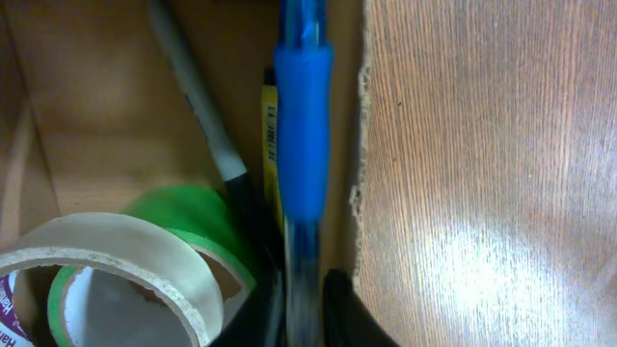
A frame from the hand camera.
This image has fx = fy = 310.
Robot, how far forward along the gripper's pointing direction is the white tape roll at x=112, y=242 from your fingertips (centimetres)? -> 1.5
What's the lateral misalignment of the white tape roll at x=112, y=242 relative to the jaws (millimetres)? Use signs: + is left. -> 67
